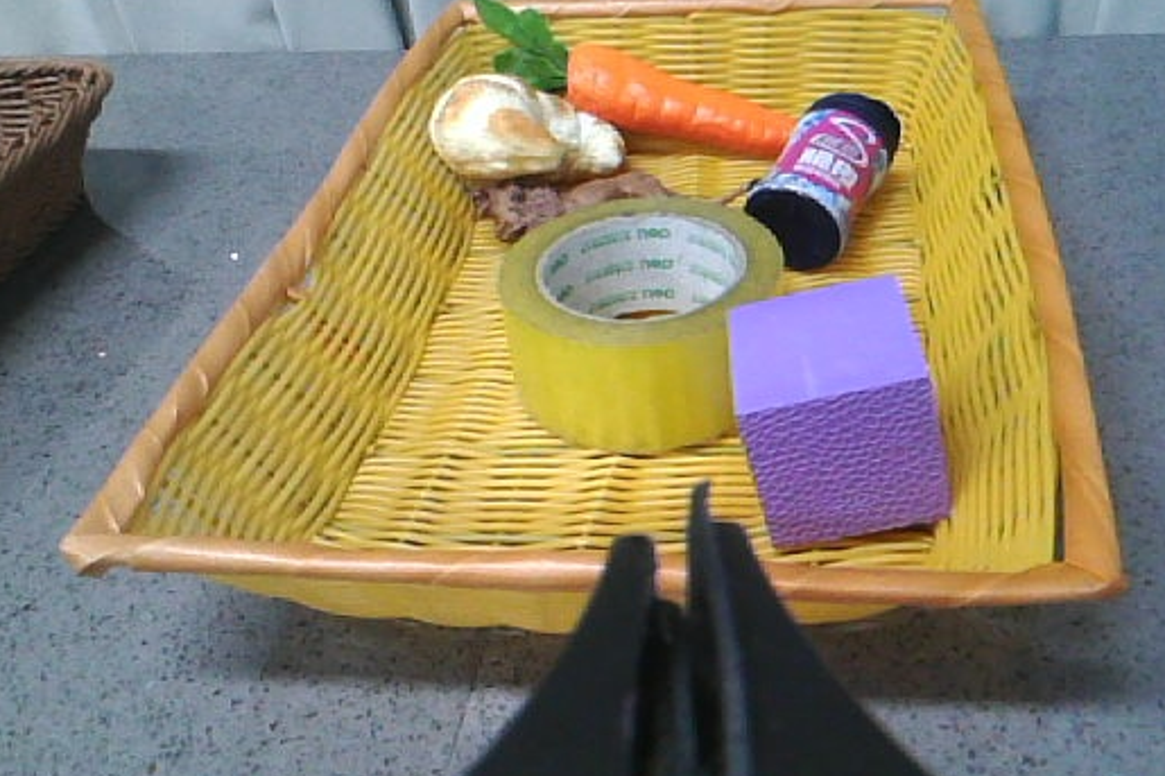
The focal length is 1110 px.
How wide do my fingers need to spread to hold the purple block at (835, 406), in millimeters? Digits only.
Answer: 58
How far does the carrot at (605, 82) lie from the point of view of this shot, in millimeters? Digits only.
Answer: 575
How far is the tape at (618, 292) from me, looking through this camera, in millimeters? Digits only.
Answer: 477
